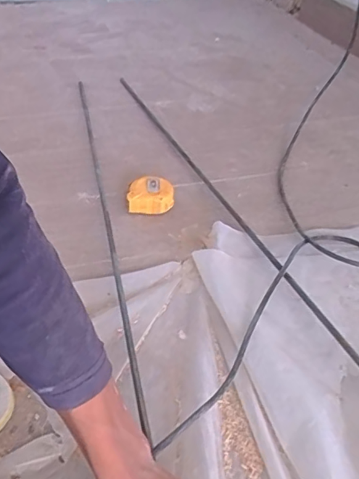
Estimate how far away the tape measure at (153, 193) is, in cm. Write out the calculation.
Opposite edges: (126, 195), (174, 195)
True size ≈ 7.3 cm
Apparent size = 174 - 126 = 48 px
Focal length ≈ 480 px
Distance from the camera = focal length × true size / apparent size = 480 × 7.3 / 48 = 73.0 cm
